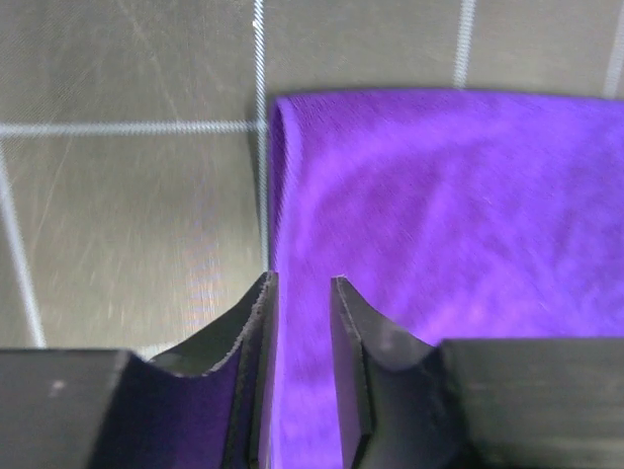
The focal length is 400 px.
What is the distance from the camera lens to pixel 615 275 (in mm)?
291

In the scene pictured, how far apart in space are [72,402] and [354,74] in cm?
18.2

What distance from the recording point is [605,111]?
24.0cm

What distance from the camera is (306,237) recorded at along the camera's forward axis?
0.204 metres

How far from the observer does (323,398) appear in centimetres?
23.4

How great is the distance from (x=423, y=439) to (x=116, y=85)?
166mm

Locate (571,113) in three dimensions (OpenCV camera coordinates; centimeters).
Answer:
(15.4, -7.1, 23.3)

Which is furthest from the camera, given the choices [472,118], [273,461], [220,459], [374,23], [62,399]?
[273,461]

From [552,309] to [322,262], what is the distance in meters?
0.183

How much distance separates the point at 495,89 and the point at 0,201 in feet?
0.783

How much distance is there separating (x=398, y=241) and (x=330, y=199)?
5.0 cm

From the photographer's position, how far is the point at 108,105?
0.158m

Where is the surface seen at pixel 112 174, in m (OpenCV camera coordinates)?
(-0.084, -0.025, 0.167)

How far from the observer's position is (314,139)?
0.608 feet

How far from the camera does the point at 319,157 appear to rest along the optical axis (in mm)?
190

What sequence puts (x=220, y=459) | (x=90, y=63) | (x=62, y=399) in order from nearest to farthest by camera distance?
(x=62, y=399), (x=220, y=459), (x=90, y=63)

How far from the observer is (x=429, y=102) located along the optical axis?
20.1cm

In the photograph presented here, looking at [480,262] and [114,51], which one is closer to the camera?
[114,51]

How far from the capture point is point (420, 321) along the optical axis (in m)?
0.244

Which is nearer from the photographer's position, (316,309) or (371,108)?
(371,108)

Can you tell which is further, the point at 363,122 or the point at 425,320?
the point at 425,320

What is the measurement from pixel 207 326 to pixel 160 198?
0.100 m

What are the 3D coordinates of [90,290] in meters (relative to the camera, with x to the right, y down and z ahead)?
(-0.100, 0.025, 0.178)
